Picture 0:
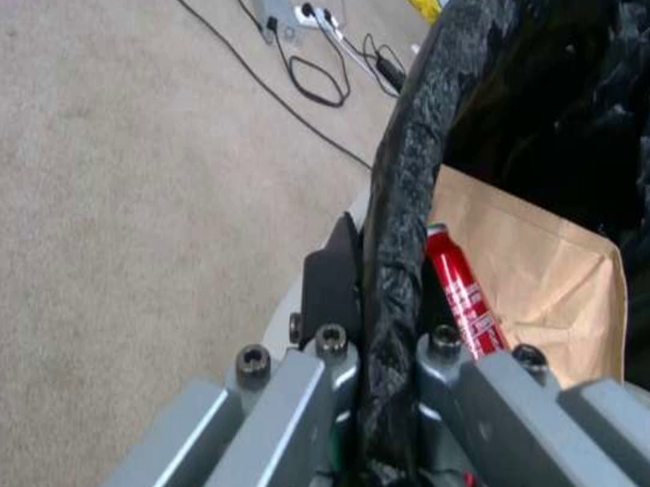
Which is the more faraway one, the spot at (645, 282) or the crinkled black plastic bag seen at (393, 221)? The spot at (645, 282)
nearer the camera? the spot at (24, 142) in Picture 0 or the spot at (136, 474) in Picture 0 The spot at (136, 474) in Picture 0
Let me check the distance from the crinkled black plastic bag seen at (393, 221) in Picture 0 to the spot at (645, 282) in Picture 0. 179 millimetres
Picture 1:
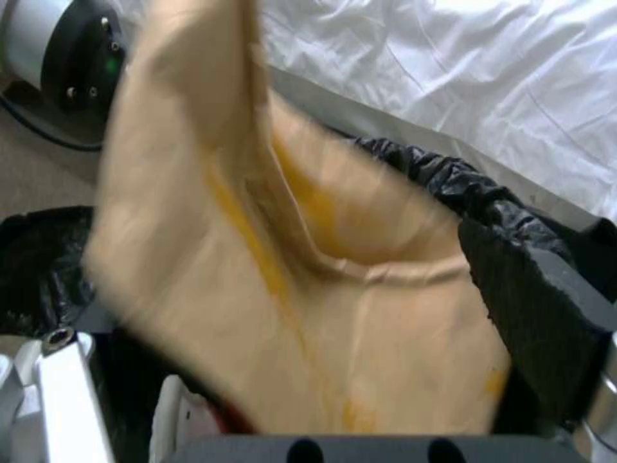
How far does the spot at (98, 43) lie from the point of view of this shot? 203 millimetres
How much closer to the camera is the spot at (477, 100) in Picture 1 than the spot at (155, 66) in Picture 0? 458 millimetres
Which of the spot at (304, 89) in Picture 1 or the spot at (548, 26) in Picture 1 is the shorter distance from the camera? The spot at (548, 26) in Picture 1
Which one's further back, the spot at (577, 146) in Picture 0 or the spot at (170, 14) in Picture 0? The spot at (170, 14) in Picture 0
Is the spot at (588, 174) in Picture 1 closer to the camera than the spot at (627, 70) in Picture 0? No
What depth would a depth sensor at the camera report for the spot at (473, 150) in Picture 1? 425 millimetres
